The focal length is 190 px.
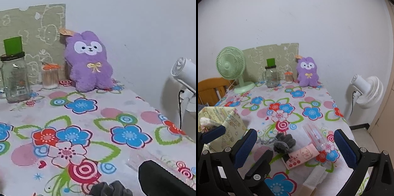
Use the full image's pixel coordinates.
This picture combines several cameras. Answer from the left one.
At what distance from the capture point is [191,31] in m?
0.821

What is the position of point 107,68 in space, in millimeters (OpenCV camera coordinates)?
(29, -96, 609)

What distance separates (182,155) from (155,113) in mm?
163

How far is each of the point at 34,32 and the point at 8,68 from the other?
191 millimetres

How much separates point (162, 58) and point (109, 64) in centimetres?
33.0

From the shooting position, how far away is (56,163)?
30.0 cm

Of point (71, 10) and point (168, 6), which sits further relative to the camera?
point (168, 6)

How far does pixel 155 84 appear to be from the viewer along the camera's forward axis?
2.837 feet

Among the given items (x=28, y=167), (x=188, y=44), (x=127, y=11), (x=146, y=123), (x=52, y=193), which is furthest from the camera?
(x=188, y=44)

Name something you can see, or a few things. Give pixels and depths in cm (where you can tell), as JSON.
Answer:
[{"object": "glass jar", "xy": [15, 78]}, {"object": "swab pot", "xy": [50, 78], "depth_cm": 60.7}, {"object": "flowered table", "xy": [54, 115], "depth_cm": 45.1}, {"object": "purple plush", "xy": [89, 62], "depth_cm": 58.5}]

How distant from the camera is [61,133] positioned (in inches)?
15.00

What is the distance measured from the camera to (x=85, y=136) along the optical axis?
37.0cm

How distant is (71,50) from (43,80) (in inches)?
5.25

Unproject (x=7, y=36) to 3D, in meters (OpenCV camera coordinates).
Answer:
(-0.294, -0.221, 0.581)

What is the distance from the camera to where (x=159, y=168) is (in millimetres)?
86

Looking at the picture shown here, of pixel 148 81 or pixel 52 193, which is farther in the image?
pixel 148 81

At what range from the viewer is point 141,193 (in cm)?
24.1

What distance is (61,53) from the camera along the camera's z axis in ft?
2.205
